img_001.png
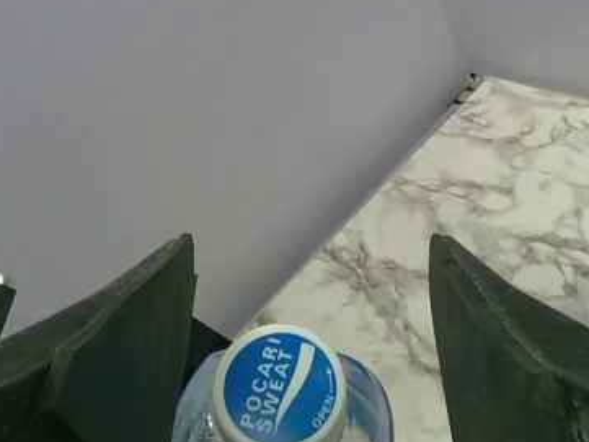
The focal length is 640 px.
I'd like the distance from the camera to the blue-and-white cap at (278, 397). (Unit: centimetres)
Looks like 14.0 cm.
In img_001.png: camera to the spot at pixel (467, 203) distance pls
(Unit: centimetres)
The spot at pixel (467, 203) sits about 79.0 cm away.
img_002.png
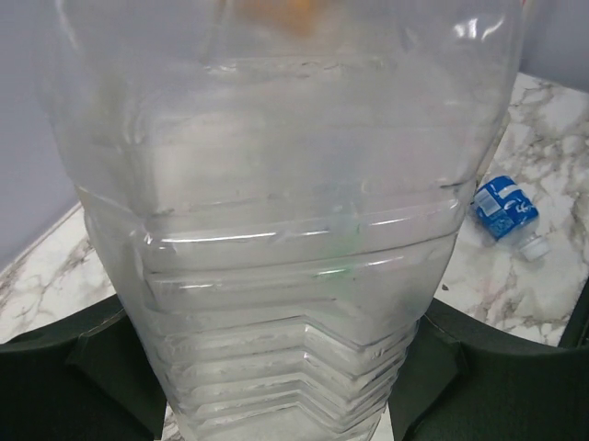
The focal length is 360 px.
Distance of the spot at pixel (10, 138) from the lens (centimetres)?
Its depth is about 50.7 cm.
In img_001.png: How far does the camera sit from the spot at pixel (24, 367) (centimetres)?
Roughly 8.3 cm.
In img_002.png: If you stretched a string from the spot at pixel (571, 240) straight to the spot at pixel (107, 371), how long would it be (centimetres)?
58.7 cm or so.
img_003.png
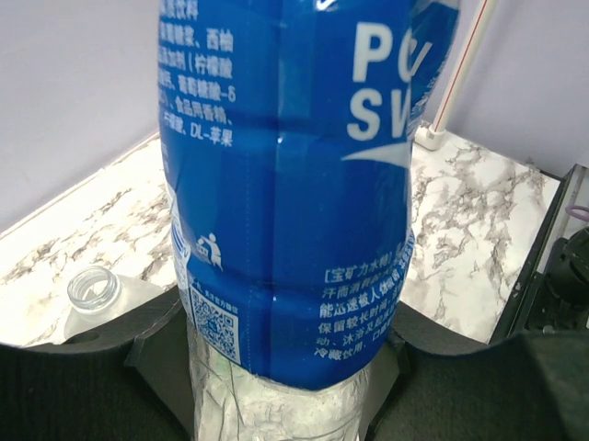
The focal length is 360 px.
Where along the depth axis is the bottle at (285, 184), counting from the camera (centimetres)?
I'd estimate 6.0 cm.
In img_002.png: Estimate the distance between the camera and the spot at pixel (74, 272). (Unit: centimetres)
About 56.1 cm from the camera.
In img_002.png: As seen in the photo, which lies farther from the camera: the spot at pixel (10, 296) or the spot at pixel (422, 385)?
That would be the spot at pixel (10, 296).
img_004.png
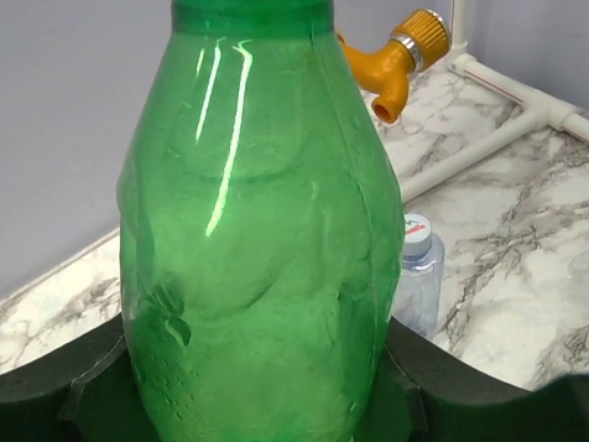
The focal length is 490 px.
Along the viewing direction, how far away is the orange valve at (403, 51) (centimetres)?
Roughly 33.6 cm.
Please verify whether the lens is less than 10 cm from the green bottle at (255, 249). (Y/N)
Y
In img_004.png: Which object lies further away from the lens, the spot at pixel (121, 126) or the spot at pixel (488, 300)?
That's the spot at pixel (121, 126).
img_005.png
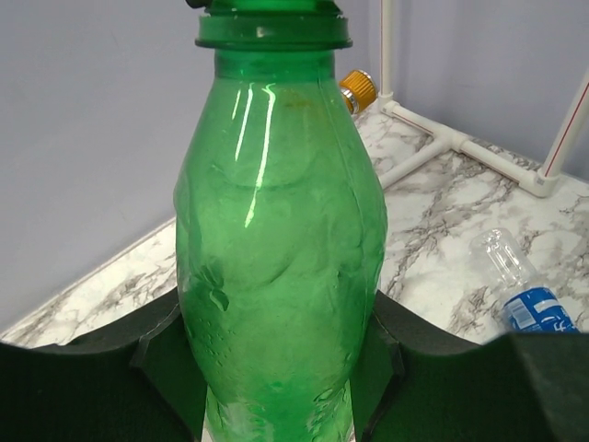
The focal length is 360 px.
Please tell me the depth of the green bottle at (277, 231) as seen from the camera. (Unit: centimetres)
Close to 7.2 cm.
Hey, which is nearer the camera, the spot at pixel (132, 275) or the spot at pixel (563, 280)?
That's the spot at pixel (563, 280).
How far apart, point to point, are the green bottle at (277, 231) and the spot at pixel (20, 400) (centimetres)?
Estimated: 4.6 cm.
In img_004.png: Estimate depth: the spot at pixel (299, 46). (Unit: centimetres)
The spot at pixel (299, 46) sits about 6.8 cm away.
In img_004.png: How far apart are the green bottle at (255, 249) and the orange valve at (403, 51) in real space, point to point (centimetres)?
About 30.1 cm apart.
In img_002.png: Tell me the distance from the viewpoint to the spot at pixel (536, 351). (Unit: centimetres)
The depth is 6.4 cm.
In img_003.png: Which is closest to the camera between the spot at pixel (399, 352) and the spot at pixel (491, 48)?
The spot at pixel (399, 352) is nearer the lens.
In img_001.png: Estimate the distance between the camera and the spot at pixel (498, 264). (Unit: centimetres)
About 71.5 cm.
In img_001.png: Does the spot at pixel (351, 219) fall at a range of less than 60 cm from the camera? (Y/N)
N
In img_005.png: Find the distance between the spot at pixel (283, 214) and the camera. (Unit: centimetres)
The spot at pixel (283, 214) sits about 7.2 cm away.
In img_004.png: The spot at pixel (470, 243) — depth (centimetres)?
The camera is 59.0 cm from the spot at pixel (470, 243).
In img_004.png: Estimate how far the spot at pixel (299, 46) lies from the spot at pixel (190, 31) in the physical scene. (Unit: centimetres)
I'd say 1.5 cm.
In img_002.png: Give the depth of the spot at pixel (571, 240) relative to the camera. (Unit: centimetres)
I'd say 49.1 cm.
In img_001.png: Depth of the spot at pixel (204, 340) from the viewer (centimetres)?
It's about 25.9 cm away.
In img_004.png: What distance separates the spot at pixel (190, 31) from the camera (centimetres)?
The camera is 6.8 cm from the spot at pixel (190, 31).
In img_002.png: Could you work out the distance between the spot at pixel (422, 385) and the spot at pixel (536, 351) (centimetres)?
Best guess: 3.3 cm.
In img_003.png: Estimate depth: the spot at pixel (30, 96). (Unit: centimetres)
The camera is 53.9 cm from the spot at pixel (30, 96).
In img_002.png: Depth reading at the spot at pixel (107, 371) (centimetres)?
The depth is 8.1 cm.
